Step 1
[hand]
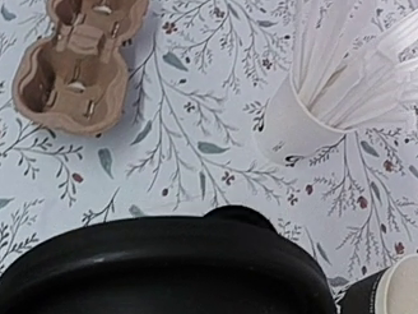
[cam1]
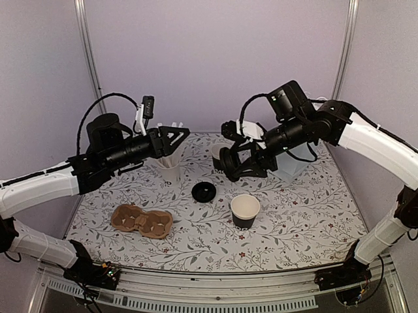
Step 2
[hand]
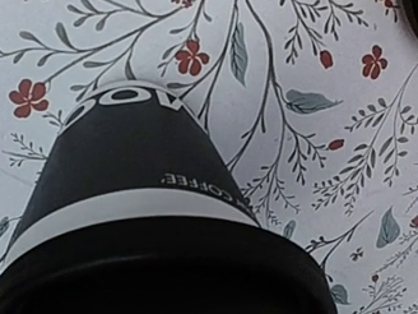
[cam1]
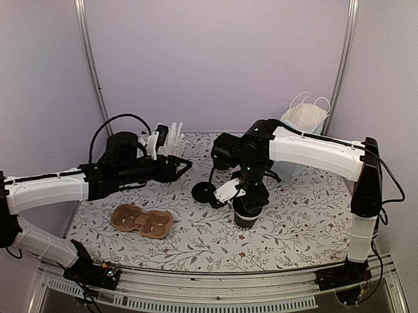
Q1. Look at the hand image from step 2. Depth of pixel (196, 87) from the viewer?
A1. 0.195 m

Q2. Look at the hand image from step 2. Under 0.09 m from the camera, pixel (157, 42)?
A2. No

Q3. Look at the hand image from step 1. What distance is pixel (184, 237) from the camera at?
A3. 0.076 m

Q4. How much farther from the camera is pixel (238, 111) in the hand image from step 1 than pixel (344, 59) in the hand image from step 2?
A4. 0.278 m

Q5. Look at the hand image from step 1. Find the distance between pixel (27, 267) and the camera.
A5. 0.075 m

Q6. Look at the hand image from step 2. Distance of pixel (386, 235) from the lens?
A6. 0.278 m

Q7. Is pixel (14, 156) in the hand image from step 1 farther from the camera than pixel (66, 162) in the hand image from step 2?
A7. Yes

